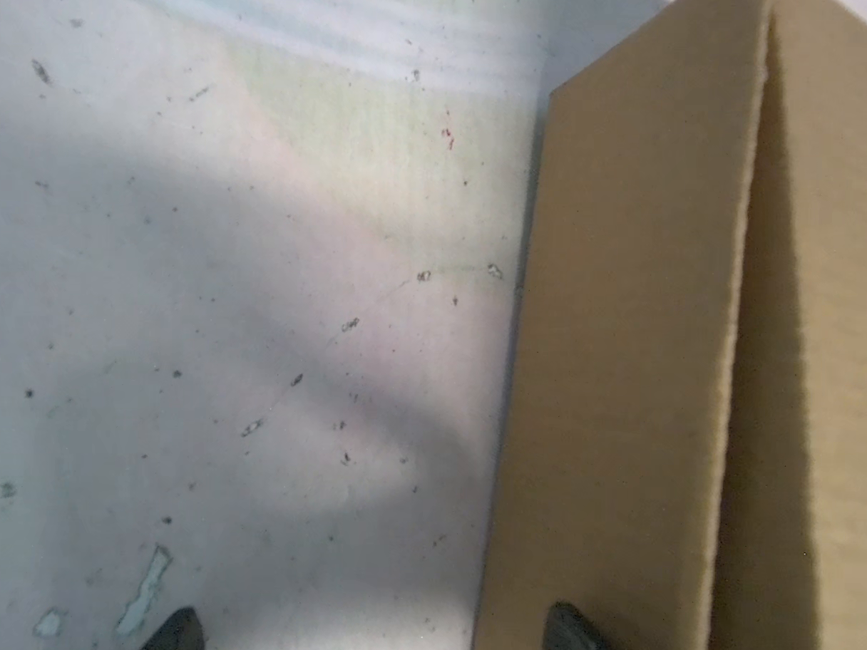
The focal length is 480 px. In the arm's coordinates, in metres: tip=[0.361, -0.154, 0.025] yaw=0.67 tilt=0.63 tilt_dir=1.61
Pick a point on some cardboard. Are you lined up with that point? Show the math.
Cardboard: pixel (785, 472)
Where the gripper would land, going straight down: (335, 590)
Offset right in the picture ~ 0.054 m
Offset up in the picture ~ 0.031 m
Picture right, in the arm's axes = (cos(yaw), sin(yaw)) = (cos(0.67), sin(0.67)) = (0.784, 0.621)
Picture up, in the arm's axes = (-sin(yaw), cos(yaw)) = (-0.621, 0.784)
Move = offset right * picture right + offset up * picture up = 0.054 * (0.784, 0.621) + 0.031 * (-0.621, 0.784) = (0.023, 0.058) m
New position = tip + move = (0.361, -0.154) + (0.023, 0.058) = (0.384, -0.096) m
Length of the move = sqrt(0.023**2 + 0.058**2) = 0.062 m
Lined up (within 0.02 m)? 0.062 >= 0.02, so no
